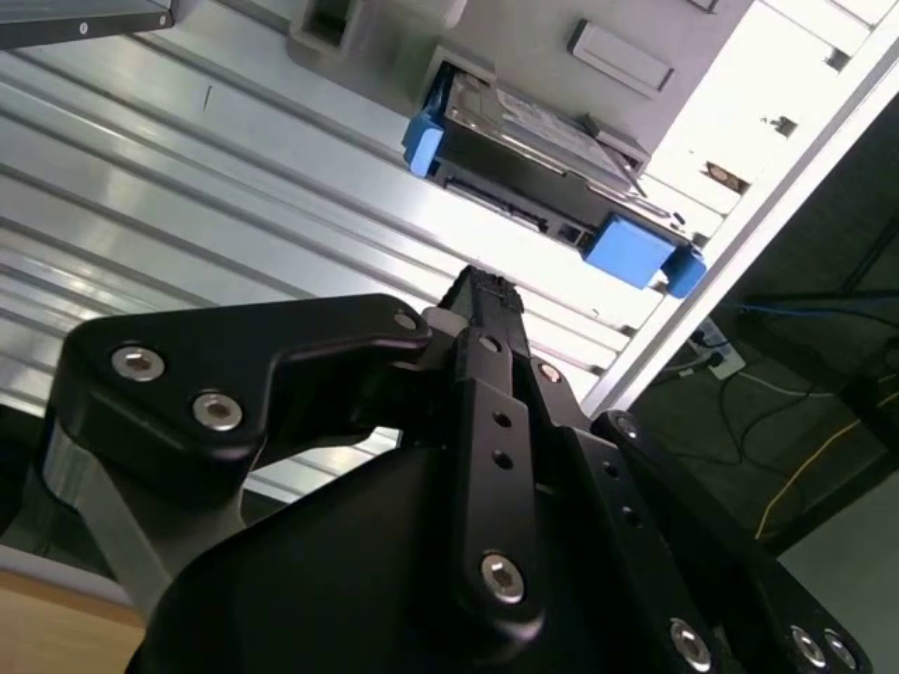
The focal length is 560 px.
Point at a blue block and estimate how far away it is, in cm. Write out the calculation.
Pixel: (625, 252)
Edges: (616, 277), (642, 229)
Span in pixels = √((642 - 616)² + (277 - 229)²) = 55 px
True span ≈ 2.0 cm
Distance from the camera = focal length · true span / span in pixels = 560 · 2.0 / 55 = 20.4 cm
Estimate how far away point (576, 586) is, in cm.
7.9
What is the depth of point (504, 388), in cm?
11.4
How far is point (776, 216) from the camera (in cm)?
35.4
